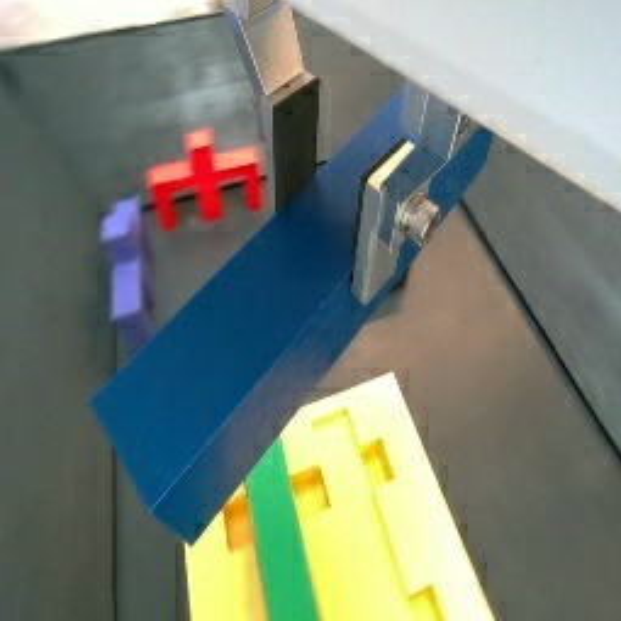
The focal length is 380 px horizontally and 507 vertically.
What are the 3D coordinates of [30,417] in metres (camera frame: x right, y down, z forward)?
(-0.270, 0.077, 0.359)

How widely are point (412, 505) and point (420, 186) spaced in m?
0.294

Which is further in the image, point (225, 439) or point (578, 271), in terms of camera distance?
point (578, 271)

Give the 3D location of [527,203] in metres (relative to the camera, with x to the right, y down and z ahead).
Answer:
(0.316, -0.117, 0.558)

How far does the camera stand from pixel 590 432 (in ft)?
1.432

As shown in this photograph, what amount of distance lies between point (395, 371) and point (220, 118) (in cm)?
41.0

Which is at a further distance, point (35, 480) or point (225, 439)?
point (35, 480)

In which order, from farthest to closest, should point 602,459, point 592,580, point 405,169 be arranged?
1. point 602,459
2. point 592,580
3. point 405,169

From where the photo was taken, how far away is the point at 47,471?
34.9cm

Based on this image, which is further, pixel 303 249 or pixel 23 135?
pixel 23 135

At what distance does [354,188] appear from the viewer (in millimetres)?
153

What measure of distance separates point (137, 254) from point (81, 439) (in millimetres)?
171

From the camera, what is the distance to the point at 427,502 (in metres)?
0.345

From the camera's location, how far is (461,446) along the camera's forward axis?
1.401ft

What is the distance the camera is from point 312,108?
13.5 cm

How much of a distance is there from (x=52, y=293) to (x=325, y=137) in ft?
1.415

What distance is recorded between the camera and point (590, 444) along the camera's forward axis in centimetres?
43.0

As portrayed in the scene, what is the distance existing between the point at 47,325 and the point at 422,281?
1.543ft

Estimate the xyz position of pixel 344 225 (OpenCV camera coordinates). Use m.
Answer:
(0.013, -0.024, 0.145)

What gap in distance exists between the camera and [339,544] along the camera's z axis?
0.330m

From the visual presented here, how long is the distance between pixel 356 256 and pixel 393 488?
27.0 cm

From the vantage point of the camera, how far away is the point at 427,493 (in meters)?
0.349

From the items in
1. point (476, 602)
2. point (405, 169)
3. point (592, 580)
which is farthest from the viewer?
point (592, 580)
